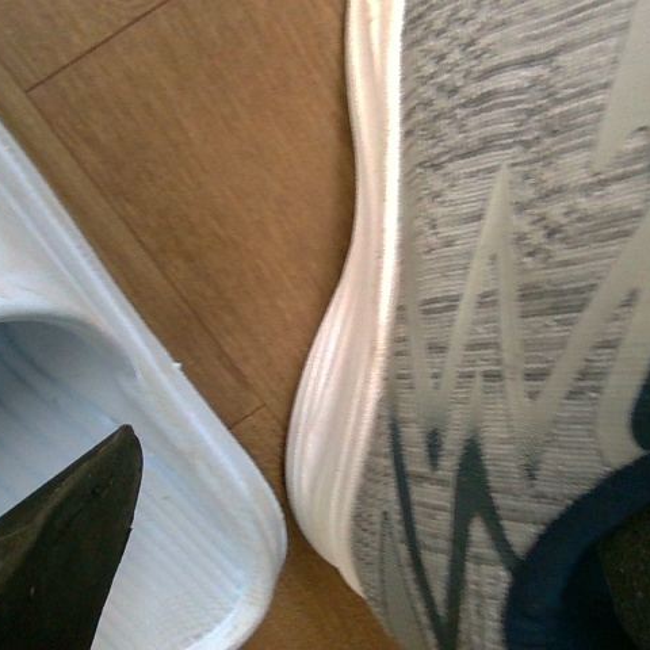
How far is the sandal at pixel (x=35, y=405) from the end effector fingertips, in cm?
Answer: 8.3 centimeters away.
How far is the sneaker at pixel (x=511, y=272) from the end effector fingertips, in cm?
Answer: 4.2 centimeters away.
